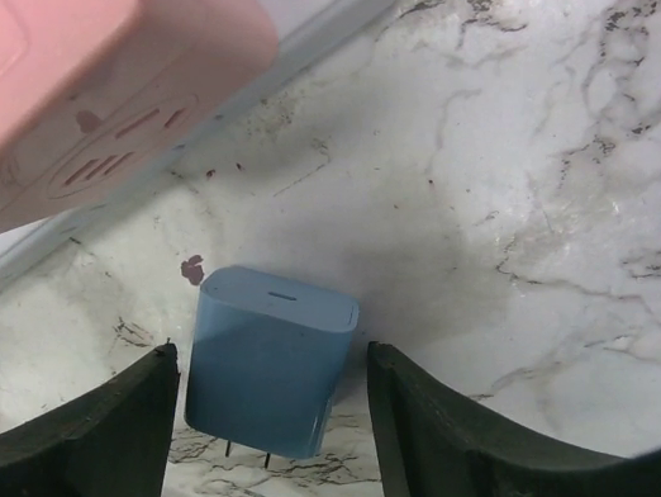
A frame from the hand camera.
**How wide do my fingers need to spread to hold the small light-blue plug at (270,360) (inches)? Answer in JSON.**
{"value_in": 1.6}

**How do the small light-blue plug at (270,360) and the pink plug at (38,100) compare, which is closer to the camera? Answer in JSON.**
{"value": "pink plug"}

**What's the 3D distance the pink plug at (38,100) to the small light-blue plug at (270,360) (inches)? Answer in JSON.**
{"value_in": 3.5}

